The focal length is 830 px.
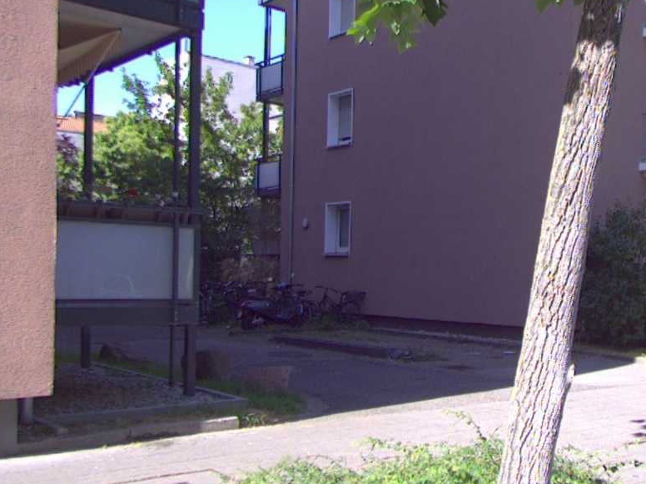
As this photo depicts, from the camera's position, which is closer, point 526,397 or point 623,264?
point 526,397

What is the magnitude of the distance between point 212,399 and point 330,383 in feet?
9.60

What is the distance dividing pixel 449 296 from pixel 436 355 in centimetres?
458

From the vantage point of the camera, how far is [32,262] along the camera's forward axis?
6.38 metres

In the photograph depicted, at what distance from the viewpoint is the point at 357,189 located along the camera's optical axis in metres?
21.0

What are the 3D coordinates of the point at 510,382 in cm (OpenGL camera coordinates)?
(255, -182, -1085)

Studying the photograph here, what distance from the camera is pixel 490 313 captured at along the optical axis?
17119 millimetres

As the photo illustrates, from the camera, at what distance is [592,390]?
10.1 m

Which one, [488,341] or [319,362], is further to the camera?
[488,341]

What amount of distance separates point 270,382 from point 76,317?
2.38 m

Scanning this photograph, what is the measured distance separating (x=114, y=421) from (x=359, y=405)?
2.58 metres

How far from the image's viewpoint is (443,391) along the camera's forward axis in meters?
9.98

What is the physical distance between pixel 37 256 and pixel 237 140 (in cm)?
2588

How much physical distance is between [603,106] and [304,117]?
2055 cm

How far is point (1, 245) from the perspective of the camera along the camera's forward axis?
626 cm

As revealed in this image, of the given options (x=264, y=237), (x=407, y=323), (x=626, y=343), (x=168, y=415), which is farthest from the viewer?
(x=264, y=237)

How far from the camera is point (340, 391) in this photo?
9940 millimetres

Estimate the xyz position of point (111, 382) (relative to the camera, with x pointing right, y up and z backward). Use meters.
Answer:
(-2.27, -1.49, -9.32)

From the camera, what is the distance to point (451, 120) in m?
18.3

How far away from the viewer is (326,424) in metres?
7.72

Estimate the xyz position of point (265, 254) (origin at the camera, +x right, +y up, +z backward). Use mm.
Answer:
(-1578, -384, -24135)

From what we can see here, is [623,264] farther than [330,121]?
No

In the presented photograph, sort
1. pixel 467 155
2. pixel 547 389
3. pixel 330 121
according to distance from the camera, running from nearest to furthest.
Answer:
pixel 547 389, pixel 467 155, pixel 330 121
